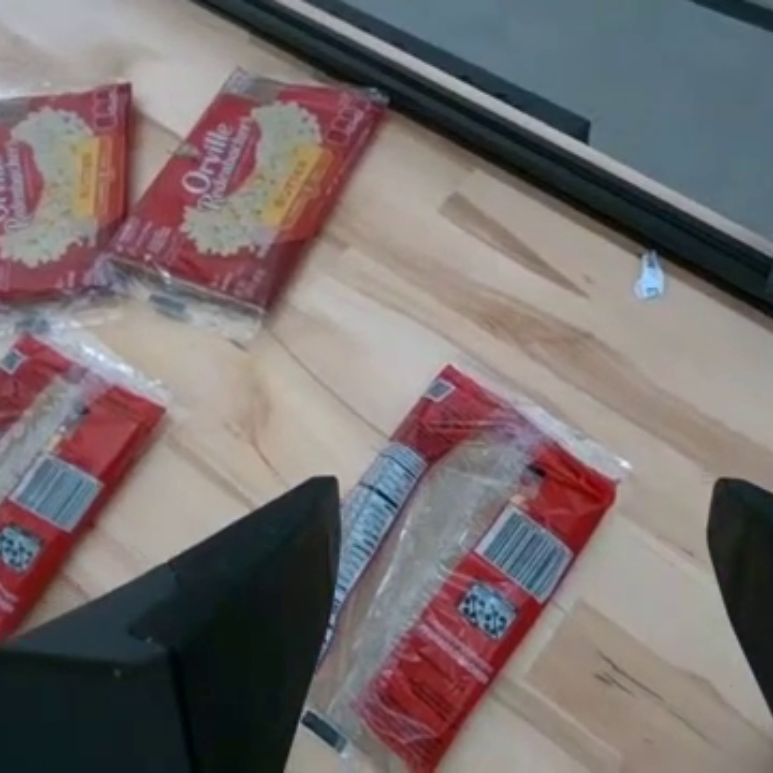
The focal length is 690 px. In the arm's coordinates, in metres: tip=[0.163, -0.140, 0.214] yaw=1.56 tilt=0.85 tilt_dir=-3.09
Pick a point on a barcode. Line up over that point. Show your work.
Barcode: pixel (524, 550)
Going straight down, the gripper lands at: (525, 669)
Gap right in the picture ≈ 0.001 m
Gap up in the picture ≈ 0.049 m
Picture right, in the arm's axes = (cos(yaw), sin(yaw)) = (cos(1.56), sin(1.56)) = (0.011, 1.000)
Picture up, in the arm's axes = (-sin(yaw), cos(yaw)) = (-1.000, 0.011)
Move = gap right * picture right + gap up * picture up = 0.001 * (0.011, 1.000) + 0.049 * (-1.000, 0.011) = (-0.049, 0.002) m
New position = tip + move = (0.163, -0.140) + (-0.049, 0.002) = (0.114, -0.138) m
Distance to move = sqrt((-0.049)^2 + 0.002^2) = 0.049 m
Already lined up (within 0.02 m)? 0.049 >= 0.02, so no
